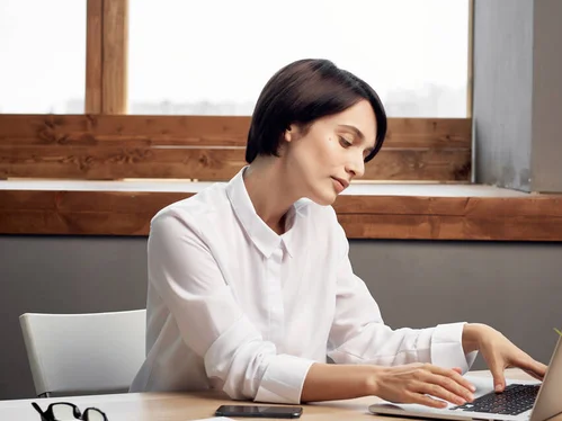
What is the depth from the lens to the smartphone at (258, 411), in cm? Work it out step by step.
Edges: (216, 410), (302, 413)
True size across the view: about 15.8 cm
Size in the image = sqrt((302 - 216)^2 + (413 - 410)^2) = 86 px
Focal length: about 1500 px
Distance = focal length * true size / size in the image = 1500 * 15.8 / 86 = 275.6 cm
